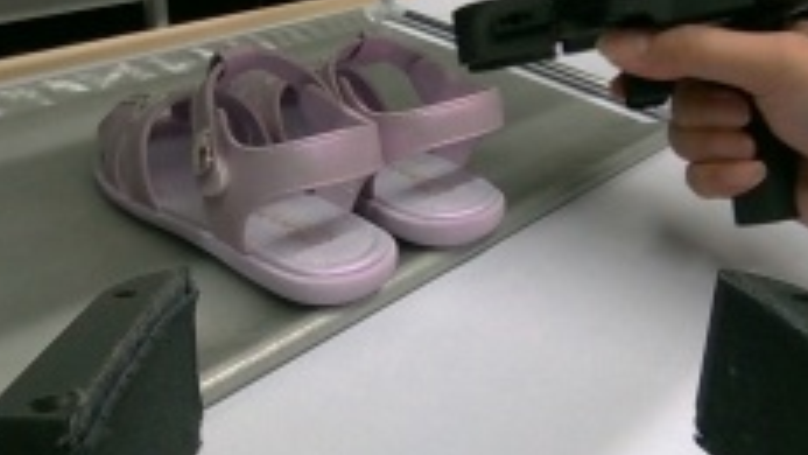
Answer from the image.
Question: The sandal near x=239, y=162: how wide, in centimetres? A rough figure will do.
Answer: Approx. 8cm

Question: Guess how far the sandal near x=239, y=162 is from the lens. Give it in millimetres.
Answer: Approx. 259mm

